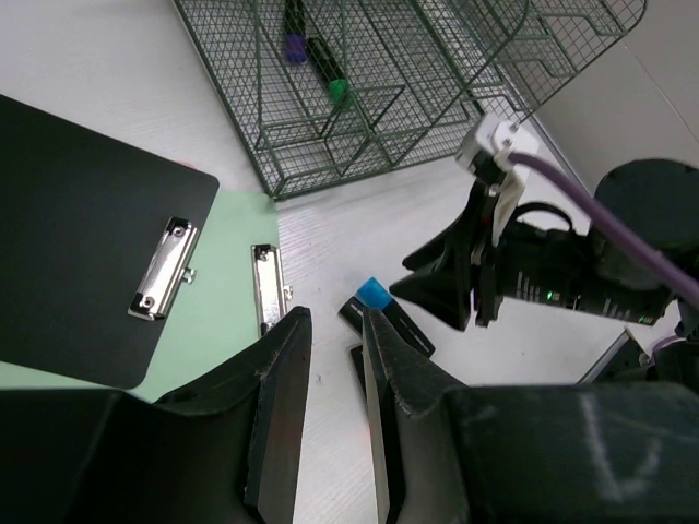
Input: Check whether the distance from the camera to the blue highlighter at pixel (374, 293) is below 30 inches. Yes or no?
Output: Yes.
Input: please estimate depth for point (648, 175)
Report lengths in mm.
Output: About 231 millimetres.
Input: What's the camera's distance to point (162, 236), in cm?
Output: About 39.2 centimetres.
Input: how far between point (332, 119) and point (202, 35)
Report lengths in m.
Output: About 0.179 metres.
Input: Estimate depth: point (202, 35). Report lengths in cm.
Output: About 49.9 centimetres.
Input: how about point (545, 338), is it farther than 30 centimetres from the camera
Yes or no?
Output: Yes.
